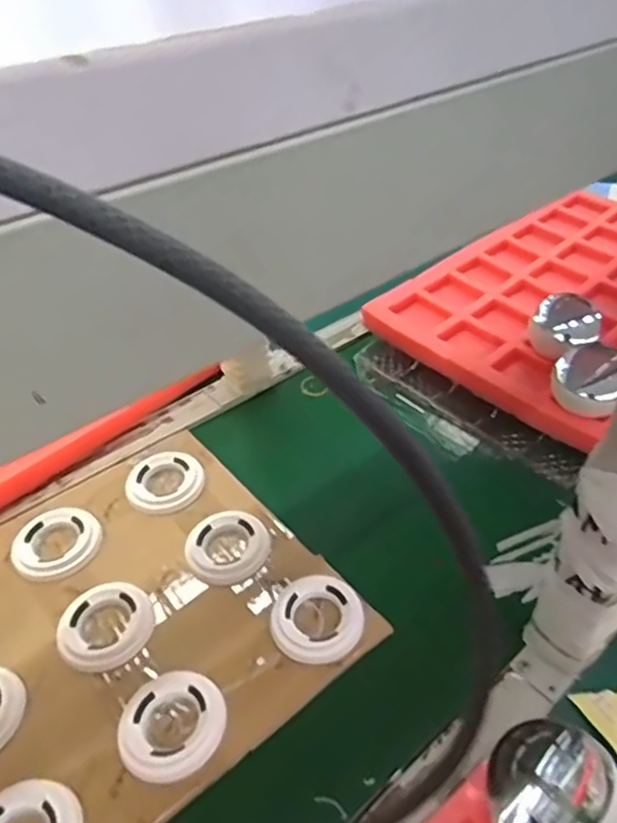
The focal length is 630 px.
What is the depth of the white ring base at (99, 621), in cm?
49.6
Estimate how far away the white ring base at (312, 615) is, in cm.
50.2
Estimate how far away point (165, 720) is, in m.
0.438
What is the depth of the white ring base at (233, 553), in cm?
55.4
